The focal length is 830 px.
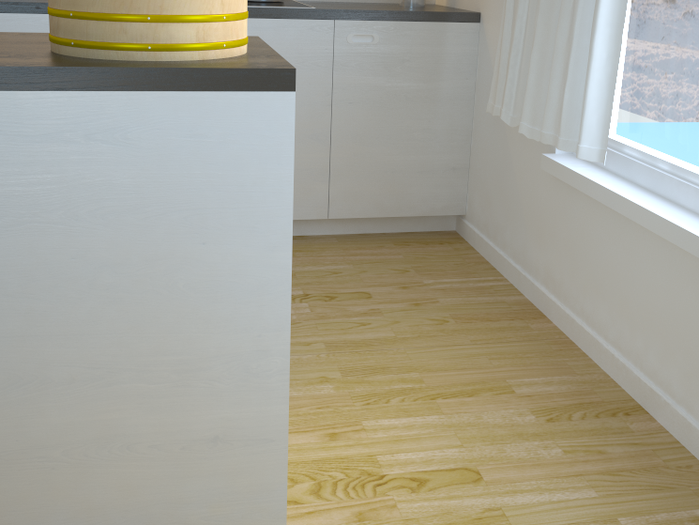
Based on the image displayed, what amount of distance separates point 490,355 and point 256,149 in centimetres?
134

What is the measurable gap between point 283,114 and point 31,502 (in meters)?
0.85

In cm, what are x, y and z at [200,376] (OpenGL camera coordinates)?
(-28, -21, -156)

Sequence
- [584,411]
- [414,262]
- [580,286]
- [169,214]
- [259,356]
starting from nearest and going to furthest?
[169,214], [259,356], [584,411], [580,286], [414,262]

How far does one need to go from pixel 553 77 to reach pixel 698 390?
95 cm

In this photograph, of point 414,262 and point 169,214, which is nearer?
point 169,214

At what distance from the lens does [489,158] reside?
3262mm

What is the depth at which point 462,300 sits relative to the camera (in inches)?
116

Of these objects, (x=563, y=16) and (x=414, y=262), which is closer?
(x=563, y=16)

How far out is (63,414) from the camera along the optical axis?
1.53 meters

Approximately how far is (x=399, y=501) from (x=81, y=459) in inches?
27.2

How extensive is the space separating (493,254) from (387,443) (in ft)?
4.42

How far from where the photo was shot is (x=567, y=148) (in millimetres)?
2394

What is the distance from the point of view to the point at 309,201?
338cm

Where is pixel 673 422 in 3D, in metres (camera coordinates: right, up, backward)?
(0.82, -0.40, -2.16)

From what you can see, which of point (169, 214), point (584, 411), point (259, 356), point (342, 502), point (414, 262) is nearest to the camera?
point (169, 214)

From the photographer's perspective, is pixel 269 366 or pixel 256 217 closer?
pixel 256 217

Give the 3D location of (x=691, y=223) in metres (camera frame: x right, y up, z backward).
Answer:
(0.83, 0.09, -2.02)

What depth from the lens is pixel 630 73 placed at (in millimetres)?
2406

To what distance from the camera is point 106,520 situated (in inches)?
63.9

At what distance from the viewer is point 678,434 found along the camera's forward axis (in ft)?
7.02

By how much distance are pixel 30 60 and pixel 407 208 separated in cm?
226

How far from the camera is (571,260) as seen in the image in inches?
104
